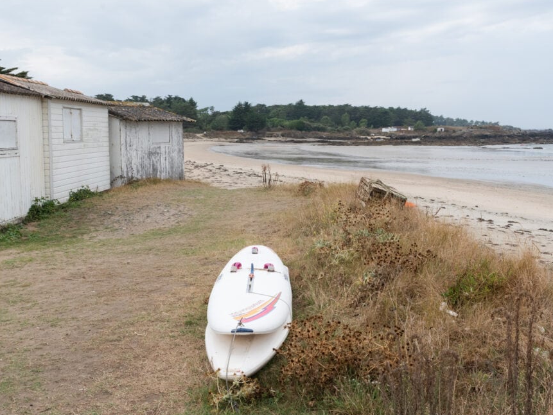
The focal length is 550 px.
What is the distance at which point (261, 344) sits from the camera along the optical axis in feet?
17.7

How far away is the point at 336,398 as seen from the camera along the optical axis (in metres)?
4.65

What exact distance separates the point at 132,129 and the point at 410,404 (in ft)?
52.1

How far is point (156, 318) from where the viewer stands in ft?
21.5

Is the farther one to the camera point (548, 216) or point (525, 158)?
point (525, 158)

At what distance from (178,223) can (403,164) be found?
28416 millimetres

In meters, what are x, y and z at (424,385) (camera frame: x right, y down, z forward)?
(1.10, 1.32, 4.13)

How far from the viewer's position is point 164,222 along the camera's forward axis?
41.8ft

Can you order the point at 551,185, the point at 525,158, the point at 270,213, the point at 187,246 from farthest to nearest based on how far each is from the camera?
1. the point at 525,158
2. the point at 551,185
3. the point at 270,213
4. the point at 187,246

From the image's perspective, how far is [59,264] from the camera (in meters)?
8.83

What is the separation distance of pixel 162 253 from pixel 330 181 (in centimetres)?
1471

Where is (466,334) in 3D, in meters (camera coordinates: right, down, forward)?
(1.98, 1.32, 5.83)

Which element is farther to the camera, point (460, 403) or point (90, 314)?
point (90, 314)

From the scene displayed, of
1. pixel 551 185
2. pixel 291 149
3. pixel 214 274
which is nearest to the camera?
pixel 214 274

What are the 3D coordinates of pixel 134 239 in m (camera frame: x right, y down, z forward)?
(-2.86, 0.64, 10.99)

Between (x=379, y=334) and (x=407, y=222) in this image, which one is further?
(x=407, y=222)

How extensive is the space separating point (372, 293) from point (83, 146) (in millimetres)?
11063

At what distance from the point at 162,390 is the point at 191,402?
13.7 inches

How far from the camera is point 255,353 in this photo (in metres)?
5.25

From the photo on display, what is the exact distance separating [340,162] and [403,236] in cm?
3180

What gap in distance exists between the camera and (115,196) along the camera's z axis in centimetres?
1562

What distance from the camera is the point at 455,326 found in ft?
19.2

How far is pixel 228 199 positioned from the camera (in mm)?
16318
